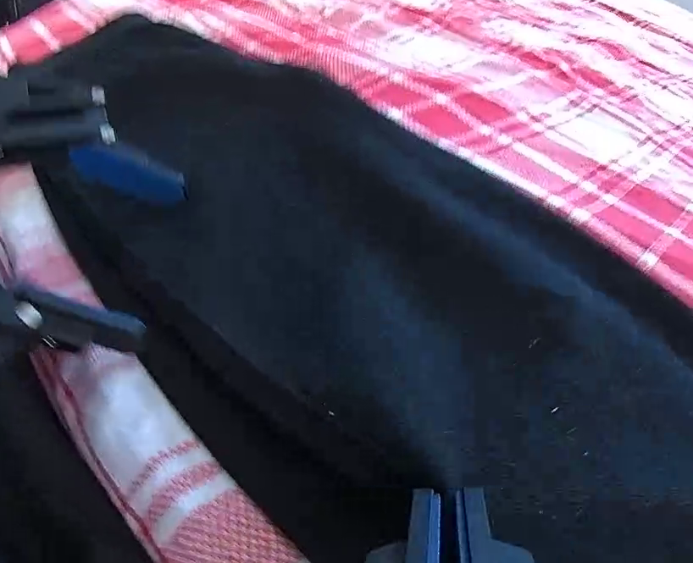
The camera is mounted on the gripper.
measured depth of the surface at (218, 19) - 0.453 metres.
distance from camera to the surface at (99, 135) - 0.214 metres.
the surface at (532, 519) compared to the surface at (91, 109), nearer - The surface at (532, 519).
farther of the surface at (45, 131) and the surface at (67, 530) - The surface at (45, 131).
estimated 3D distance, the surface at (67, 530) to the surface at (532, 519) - 0.161 metres.
